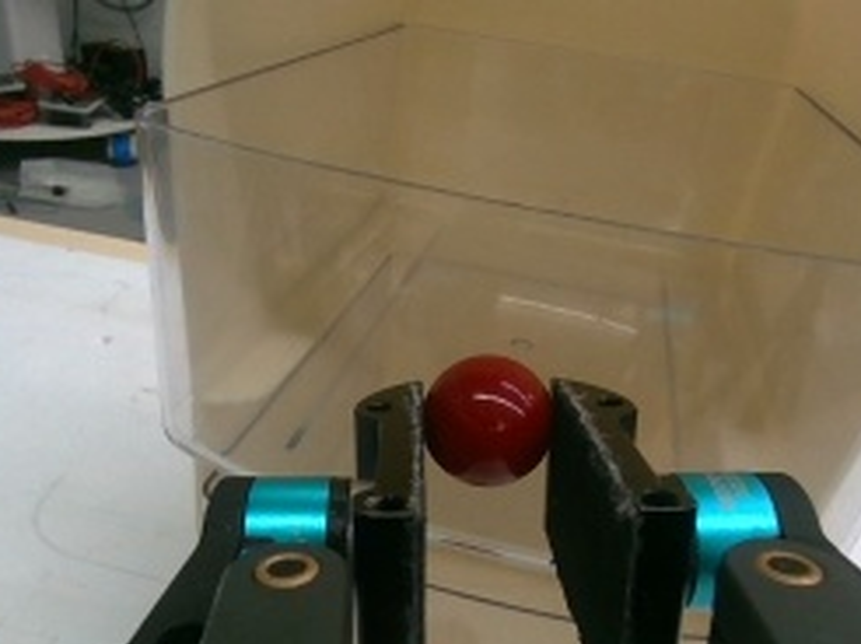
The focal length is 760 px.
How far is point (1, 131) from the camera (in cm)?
247.5
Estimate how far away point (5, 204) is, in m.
2.23
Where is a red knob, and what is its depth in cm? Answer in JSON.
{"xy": [484, 418], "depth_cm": 11.4}
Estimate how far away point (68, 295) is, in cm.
41.4
